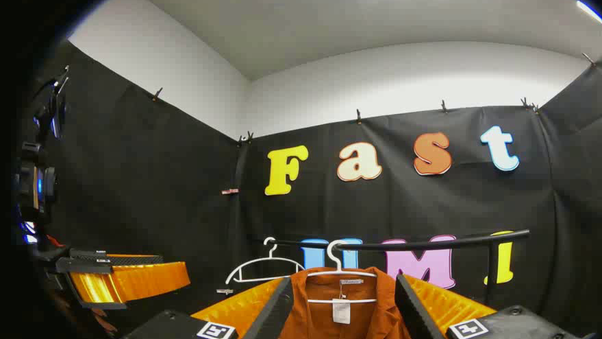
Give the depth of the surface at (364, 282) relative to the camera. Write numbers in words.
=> forty-six centimetres
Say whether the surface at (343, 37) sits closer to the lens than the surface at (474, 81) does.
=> no
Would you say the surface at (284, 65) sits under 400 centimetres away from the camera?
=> yes
